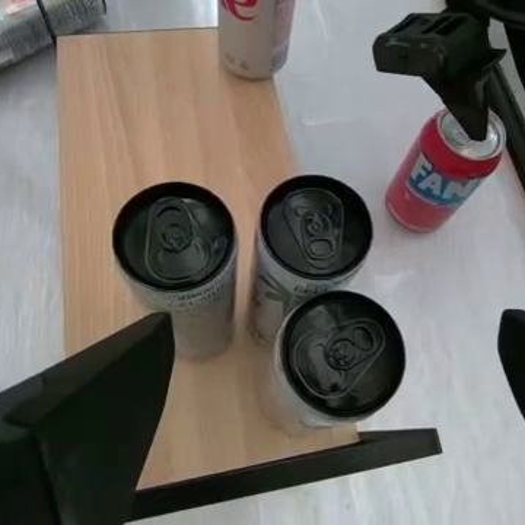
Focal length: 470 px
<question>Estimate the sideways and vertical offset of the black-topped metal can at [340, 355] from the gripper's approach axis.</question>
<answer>Right: 1.0 cm, down: 5.2 cm.</answer>
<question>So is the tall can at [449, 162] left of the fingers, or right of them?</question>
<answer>Right.</answer>
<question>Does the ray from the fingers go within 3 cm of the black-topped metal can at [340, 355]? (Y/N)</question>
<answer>N.</answer>
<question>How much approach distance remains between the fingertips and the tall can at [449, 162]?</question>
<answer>26.5 cm.</answer>
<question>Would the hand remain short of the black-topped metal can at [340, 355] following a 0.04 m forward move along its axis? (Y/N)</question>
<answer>Y.</answer>
